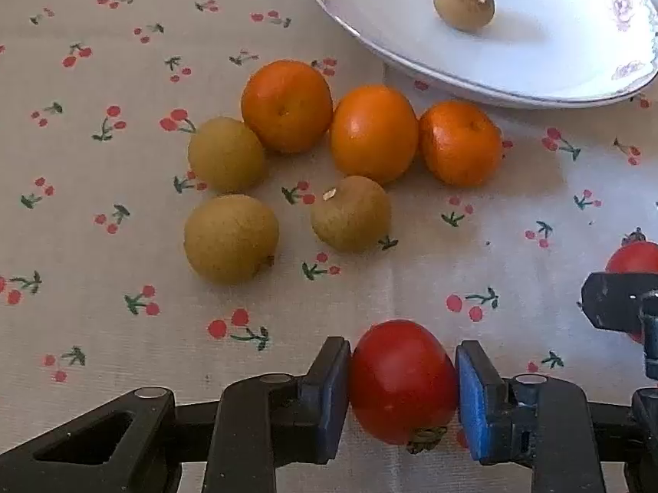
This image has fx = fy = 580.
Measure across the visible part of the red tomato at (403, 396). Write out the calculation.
Physical size ≈ 3.3 cm
Opposite edges: (403, 320), (403, 445)
Size in pixels = 445 − 320 = 125 px
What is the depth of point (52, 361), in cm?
15.1
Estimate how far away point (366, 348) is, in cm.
14.3
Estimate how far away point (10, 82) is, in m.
0.20
